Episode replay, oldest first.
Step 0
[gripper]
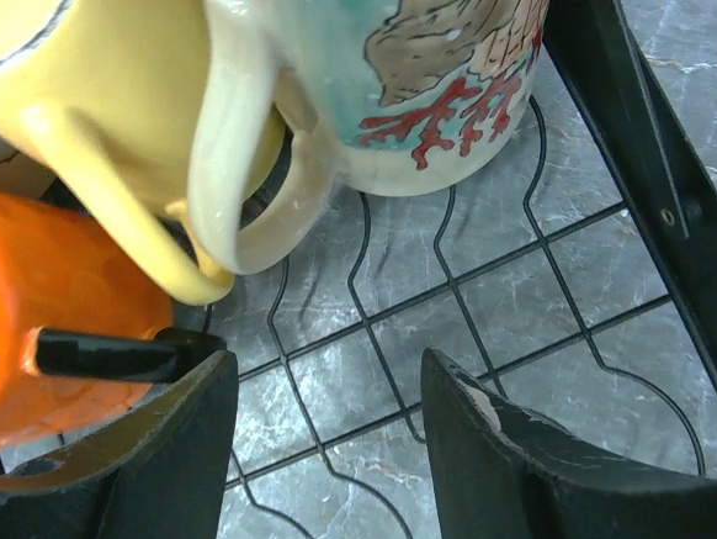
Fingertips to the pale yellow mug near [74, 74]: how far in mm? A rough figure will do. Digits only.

94

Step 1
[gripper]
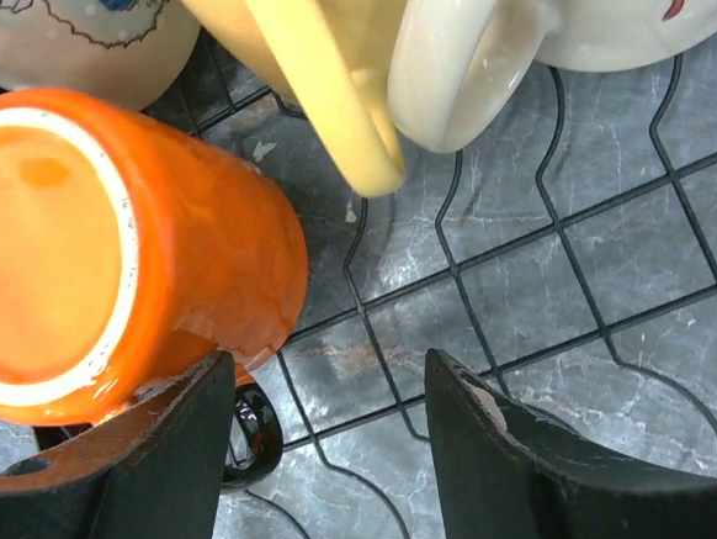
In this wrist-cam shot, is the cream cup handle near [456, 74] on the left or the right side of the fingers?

right

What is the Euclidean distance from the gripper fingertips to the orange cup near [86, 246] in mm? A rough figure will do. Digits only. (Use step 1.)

68

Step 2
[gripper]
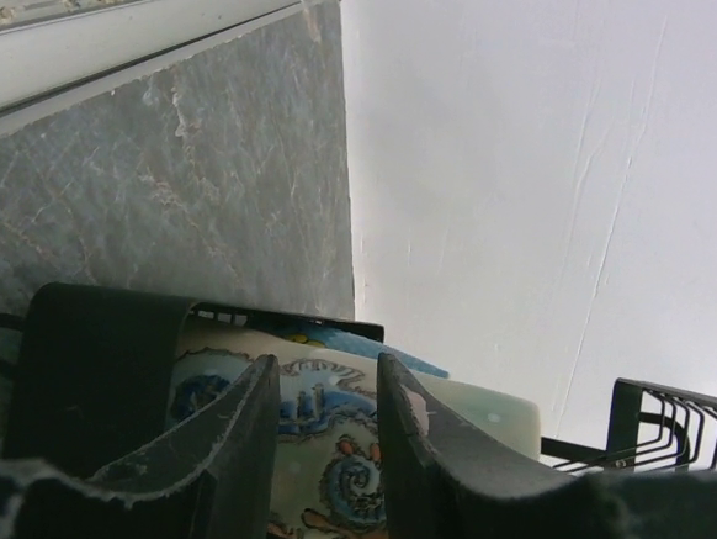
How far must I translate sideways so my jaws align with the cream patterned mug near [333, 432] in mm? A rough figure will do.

2 right

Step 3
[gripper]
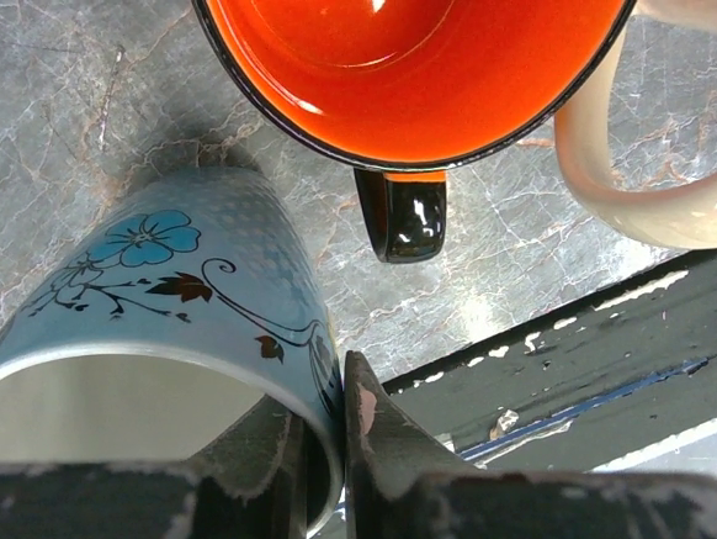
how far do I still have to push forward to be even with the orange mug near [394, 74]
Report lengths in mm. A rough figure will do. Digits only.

76

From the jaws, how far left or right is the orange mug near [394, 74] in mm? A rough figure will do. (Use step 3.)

21 right

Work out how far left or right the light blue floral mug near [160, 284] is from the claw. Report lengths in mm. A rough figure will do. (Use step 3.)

32 left

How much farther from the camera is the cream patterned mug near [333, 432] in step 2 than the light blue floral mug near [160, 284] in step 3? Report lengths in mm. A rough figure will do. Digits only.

58

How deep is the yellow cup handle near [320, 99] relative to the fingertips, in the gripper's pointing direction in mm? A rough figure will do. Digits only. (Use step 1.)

33

